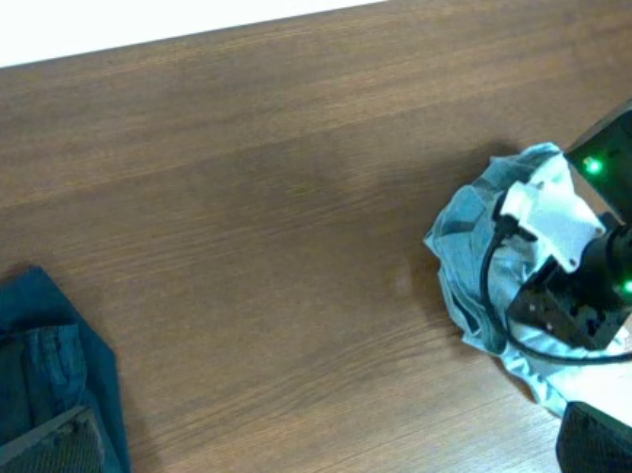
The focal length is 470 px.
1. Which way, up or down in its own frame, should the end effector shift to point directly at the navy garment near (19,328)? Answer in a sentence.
In the gripper frame, pointing straight at the navy garment near (19,328) requires the gripper to move down.
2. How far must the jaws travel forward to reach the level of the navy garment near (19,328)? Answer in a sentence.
For the fingertips to be even with the navy garment near (19,328), the arm must advance 278 mm.
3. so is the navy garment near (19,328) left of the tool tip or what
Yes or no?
yes
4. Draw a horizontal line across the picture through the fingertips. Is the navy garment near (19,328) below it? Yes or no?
No.
